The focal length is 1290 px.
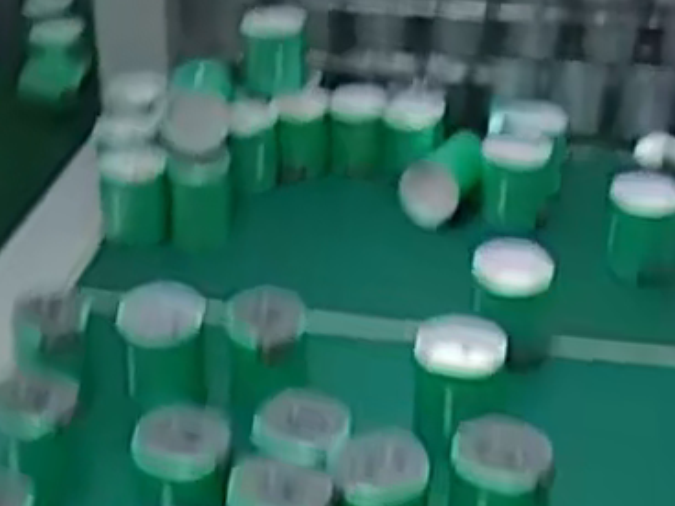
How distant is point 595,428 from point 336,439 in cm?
14.2

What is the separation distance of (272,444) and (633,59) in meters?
0.348

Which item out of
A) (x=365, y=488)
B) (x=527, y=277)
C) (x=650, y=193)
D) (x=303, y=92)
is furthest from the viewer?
(x=303, y=92)

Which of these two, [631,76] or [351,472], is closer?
[351,472]

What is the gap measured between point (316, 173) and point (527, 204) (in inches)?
4.34

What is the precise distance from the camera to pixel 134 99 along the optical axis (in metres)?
0.630

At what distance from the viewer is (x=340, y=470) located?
386mm

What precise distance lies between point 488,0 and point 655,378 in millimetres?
226

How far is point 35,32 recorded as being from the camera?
0.755 m

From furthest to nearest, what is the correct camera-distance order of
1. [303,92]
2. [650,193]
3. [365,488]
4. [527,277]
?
[303,92] → [650,193] → [527,277] → [365,488]

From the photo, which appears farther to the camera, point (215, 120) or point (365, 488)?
point (215, 120)

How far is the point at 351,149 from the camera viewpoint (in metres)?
0.621

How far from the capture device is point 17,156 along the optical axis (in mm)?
721

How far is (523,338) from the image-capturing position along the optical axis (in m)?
0.508

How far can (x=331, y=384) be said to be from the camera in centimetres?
50.9

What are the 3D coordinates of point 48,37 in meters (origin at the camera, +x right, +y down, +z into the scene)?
(-0.172, -0.128, 0.754)

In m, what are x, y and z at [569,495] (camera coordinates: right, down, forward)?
(0.088, 0.092, 0.502)

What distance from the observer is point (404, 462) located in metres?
0.385

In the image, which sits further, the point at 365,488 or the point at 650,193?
the point at 650,193

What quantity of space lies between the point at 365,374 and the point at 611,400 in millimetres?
94

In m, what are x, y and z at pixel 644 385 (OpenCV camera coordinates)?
(0.116, 0.050, 0.495)

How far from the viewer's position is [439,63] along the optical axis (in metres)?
0.670
